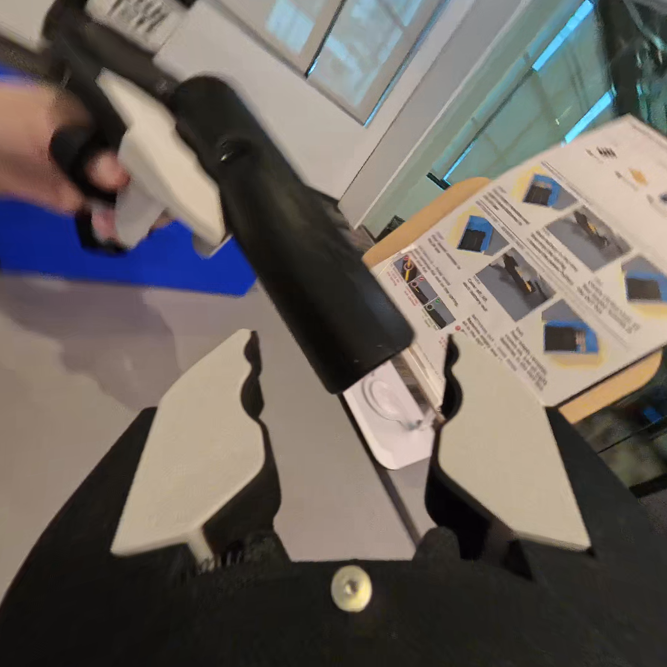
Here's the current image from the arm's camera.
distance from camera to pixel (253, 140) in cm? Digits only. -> 17.2
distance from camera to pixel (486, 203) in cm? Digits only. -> 45.7
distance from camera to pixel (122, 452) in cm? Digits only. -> 7.9
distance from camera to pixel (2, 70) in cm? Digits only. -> 40.9
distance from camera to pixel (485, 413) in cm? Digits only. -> 8.3
